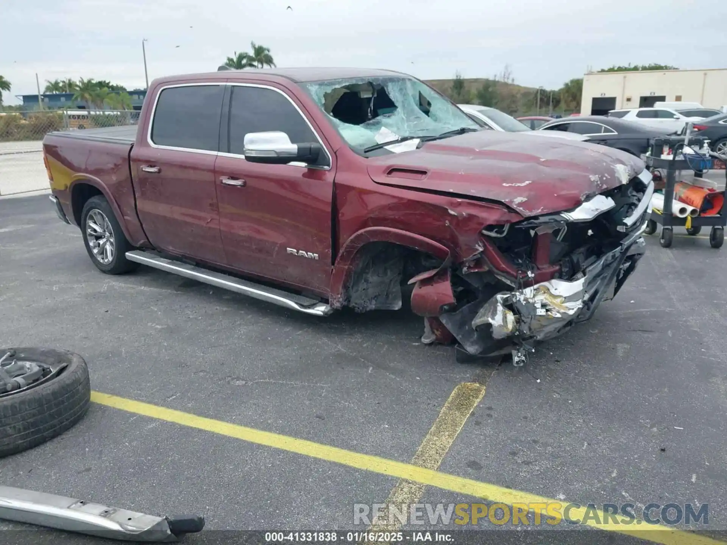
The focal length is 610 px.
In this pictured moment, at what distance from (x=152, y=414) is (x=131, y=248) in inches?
124

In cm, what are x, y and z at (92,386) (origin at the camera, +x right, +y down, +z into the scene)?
(-179, 76, 406)

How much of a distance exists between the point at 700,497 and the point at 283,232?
307 cm

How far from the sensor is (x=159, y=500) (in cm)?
287

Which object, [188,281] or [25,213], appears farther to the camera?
[25,213]

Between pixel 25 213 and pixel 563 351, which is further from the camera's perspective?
pixel 25 213

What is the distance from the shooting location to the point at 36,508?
2.71 meters

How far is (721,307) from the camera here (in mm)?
5242

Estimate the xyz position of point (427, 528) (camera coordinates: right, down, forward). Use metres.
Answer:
(0.28, 1.11, 2.66)

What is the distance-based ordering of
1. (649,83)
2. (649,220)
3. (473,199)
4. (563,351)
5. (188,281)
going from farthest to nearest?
(649,83), (649,220), (188,281), (563,351), (473,199)

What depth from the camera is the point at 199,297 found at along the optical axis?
584 cm

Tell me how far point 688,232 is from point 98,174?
699cm

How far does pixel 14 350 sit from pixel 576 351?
3.73 metres

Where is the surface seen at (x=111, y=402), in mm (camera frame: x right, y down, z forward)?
(-1571, 815, 3834)

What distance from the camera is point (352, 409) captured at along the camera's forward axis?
12.0 feet

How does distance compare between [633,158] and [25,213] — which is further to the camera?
[25,213]

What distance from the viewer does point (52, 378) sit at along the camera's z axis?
359 centimetres

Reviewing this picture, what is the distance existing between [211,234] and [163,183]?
0.70 metres

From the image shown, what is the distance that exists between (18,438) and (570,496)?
2825mm

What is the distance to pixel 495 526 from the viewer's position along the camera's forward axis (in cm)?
266

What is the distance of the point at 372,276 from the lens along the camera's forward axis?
14.7ft

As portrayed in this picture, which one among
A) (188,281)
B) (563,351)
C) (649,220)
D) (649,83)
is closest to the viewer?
(563,351)

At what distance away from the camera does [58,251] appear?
7809 mm
